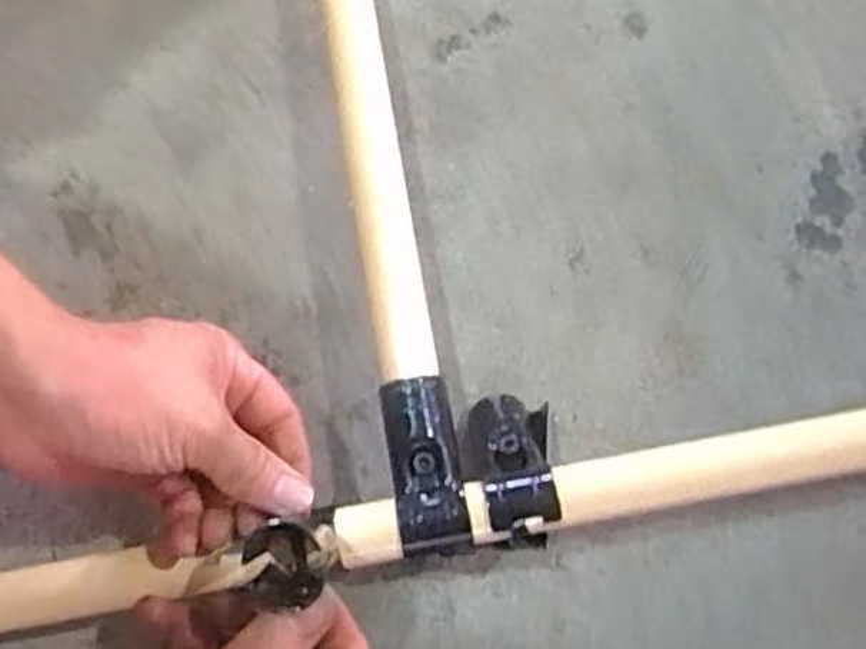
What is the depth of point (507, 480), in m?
0.426
